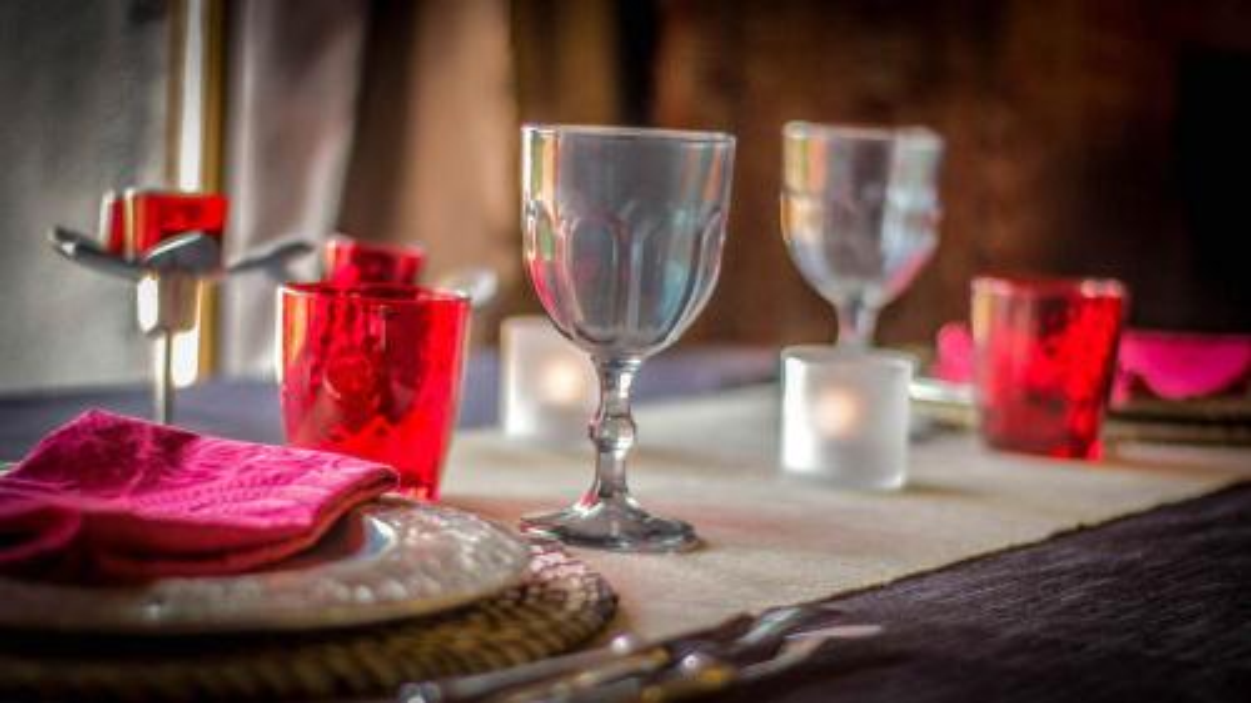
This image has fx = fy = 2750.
| the white votive candle holder seen at column 846, row 416 range from camera | 4.2 ft |
| camera range to the red glass candle holder seen at column 374, row 374 | 3.7 ft |
| the white votive candle holder seen at column 846, row 416–the tall stemmed glass seen at column 621, row 286 distance | 0.7 ft |
| d_depth(the spot at column 854, row 173, the red votive holder in metal bracket seen at column 166, row 263) | 0.6 ft |
| greater camera distance (the tall stemmed glass seen at column 621, row 286, the spot at column 879, row 278) | The spot at column 879, row 278 |
| the spot at column 889, row 171 camera range | 4.7 ft |
| measured depth of the wine glass base | 3.7 ft |
